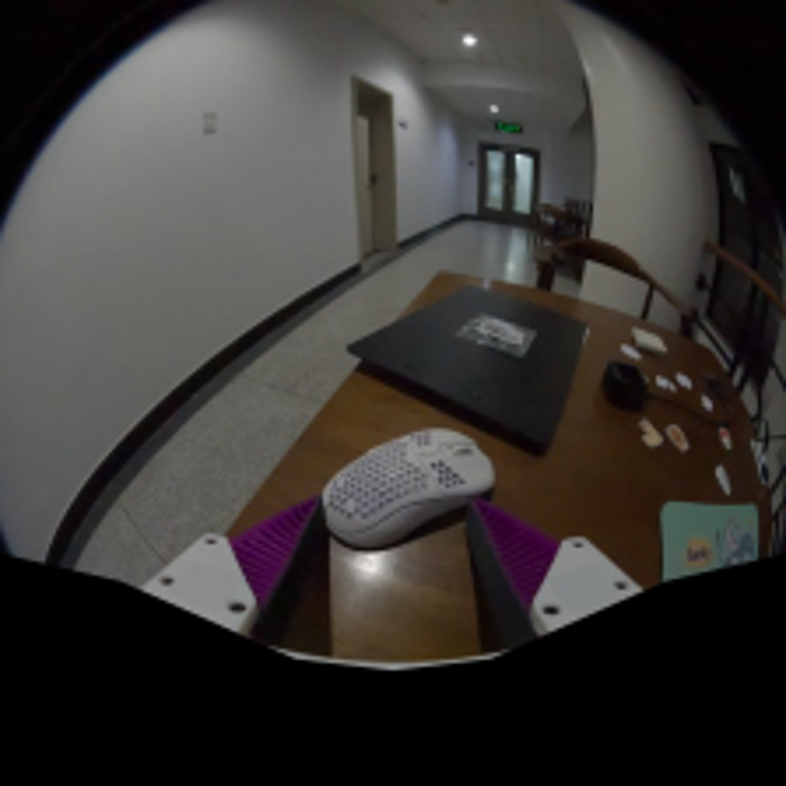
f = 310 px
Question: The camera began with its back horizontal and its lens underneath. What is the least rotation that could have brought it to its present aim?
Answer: roughly 50°

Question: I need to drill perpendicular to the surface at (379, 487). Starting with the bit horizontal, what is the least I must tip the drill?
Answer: roughly 68°

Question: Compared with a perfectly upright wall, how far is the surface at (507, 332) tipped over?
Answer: roughly 86°

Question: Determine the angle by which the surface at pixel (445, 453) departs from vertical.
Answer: roughly 79°

